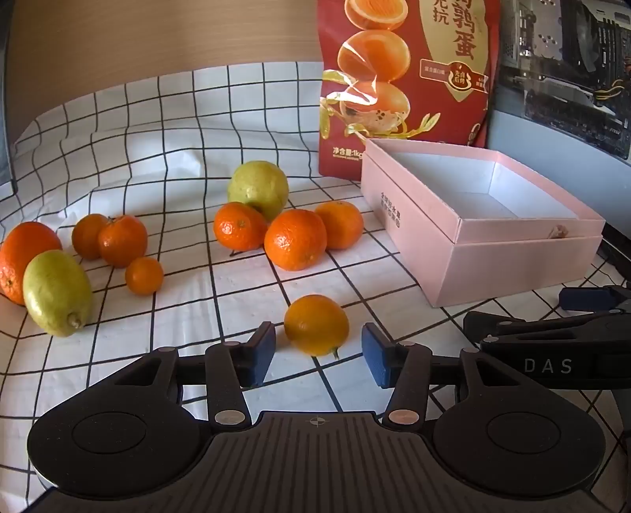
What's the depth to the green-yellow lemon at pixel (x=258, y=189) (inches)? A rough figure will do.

10 inches.

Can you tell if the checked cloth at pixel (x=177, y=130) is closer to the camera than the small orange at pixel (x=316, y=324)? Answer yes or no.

No.

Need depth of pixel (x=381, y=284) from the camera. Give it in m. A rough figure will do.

0.21 metres.

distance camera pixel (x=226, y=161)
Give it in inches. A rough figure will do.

13 inches.

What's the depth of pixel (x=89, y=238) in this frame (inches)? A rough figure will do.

9 inches.

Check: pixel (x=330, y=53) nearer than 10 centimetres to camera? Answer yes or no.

No.

